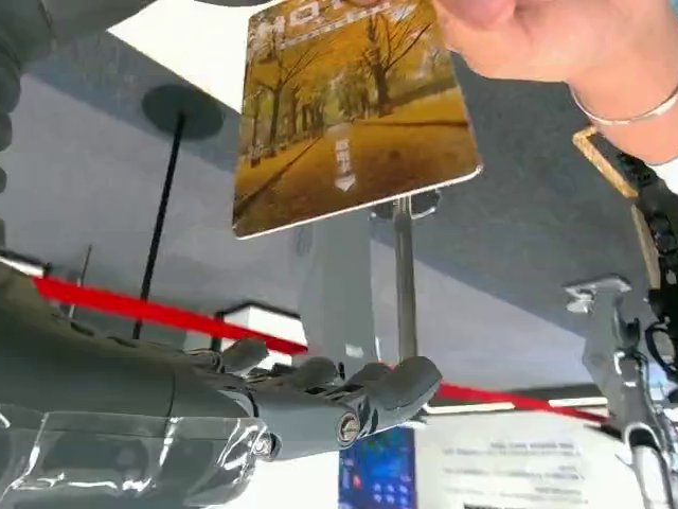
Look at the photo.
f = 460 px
### what depth is the spot at (677, 388) at
In metres, please. No need to be exact.
Roughly 1.6 meters from the viewpoint.

### I want the one farther from the camera, the spot at (670, 318) or the spot at (233, 54).
the spot at (670, 318)

### Camera-to-spot at (535, 89) range? In metres, please. No need to be exact.
1.6 meters, roughly.

### What's the camera depth reading for the spot at (522, 147)? In metres, please. No need to be exact.
About 1.9 meters.

### Distance of the spot at (654, 469) from the lens? In metres, please. No need to be exact.
1.5 meters.

### How far apart are the spot at (233, 54) and the spot at (654, 469) in real space, point to point? In metres, please. No need to be exact.
Roughly 1.8 meters in a straight line.

